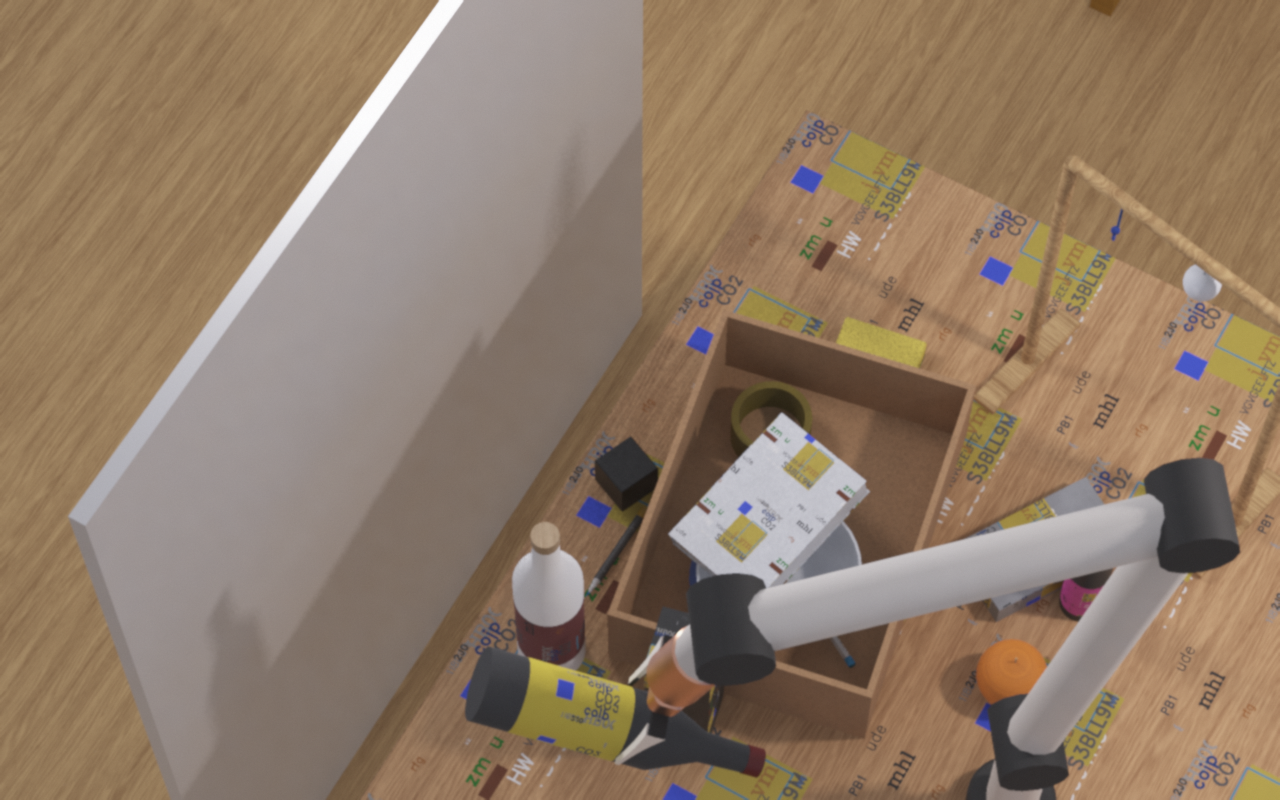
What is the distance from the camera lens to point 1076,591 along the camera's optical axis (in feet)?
11.82

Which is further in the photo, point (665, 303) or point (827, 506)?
point (665, 303)

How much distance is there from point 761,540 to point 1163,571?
0.70 meters

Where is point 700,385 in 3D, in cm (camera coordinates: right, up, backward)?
(6.8, 1.6, -366.7)

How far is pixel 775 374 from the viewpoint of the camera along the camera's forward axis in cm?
379.0

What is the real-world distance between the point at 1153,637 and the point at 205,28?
1.96 m

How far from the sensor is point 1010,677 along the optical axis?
140.13 inches

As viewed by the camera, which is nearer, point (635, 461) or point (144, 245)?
point (635, 461)

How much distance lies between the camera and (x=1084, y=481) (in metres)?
3.71

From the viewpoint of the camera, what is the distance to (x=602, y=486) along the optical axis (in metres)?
3.73

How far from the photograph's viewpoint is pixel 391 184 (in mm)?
3473

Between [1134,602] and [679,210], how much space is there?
1861mm

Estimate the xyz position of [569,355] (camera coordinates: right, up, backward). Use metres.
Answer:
(-0.096, 0.061, -4.445)

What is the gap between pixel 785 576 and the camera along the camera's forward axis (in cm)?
358.2

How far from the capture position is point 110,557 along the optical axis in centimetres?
323.0

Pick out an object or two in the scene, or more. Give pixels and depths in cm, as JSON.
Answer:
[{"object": "cube", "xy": [626, 473], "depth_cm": 369.2}]

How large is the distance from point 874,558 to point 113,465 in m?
0.95

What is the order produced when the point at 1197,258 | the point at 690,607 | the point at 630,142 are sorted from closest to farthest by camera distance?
1. the point at 690,607
2. the point at 1197,258
3. the point at 630,142
